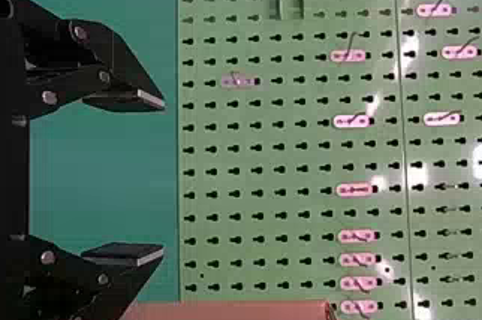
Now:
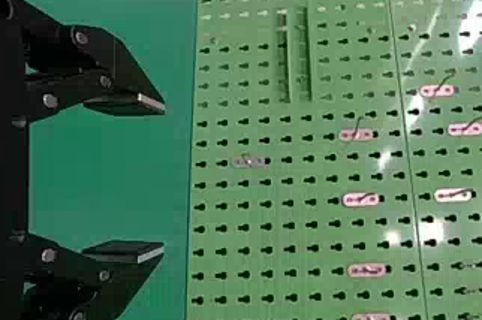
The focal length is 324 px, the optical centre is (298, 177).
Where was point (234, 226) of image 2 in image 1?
[223, 147]
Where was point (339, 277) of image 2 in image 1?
[327, 196]
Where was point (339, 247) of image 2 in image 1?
[328, 167]
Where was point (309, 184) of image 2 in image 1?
[299, 106]
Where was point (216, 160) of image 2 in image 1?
[204, 80]
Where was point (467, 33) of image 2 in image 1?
out of view
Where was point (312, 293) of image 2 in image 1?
[300, 211]
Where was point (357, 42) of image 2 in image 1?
out of view
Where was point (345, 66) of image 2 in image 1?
out of view
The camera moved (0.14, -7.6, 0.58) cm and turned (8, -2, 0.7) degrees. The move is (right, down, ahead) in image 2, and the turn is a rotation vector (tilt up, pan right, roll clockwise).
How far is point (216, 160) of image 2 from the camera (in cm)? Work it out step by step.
Match in image 1: (204, 80)
Lens distortion: small
Corrected for the turn = (204, 80) rotated by (-8, 2, -0.7) degrees = (218, 129)
Shift in y = 129 − 160 = -31 px
Pixels from centre = 129 − 177 = -48 px
Depth = (focal length × move down − pixels from centre × move ahead) ÷ shift = (324 × (-7.6) − (-48) × 0.58) ÷ (-31) = (-2462.4 − (-27.84)) ÷ (-31) = -2434.56 ÷ (-31) = 78.5 cm
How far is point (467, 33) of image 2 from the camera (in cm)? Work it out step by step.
Match in image 1: out of view, so can't triangulate
Estimated depth ≈ 82.1 cm
